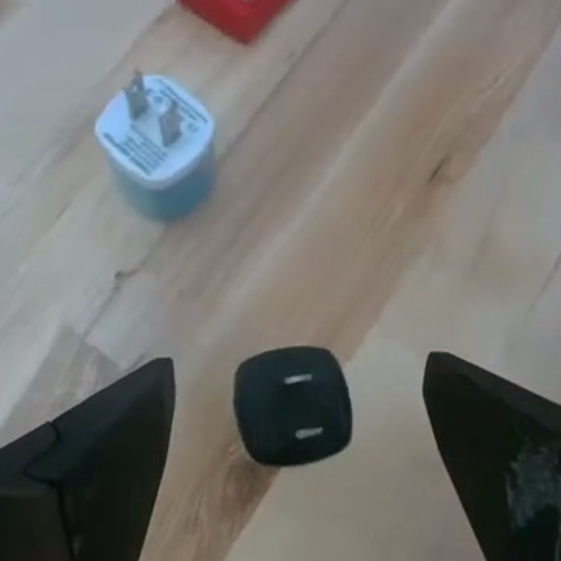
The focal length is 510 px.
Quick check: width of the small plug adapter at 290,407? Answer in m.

Around 0.030 m across.

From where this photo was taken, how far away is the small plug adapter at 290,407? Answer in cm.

It's 12.6 cm away.

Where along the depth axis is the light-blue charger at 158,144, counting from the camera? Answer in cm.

It's 14.5 cm away.

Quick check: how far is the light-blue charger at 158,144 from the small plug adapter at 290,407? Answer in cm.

Around 8.2 cm.

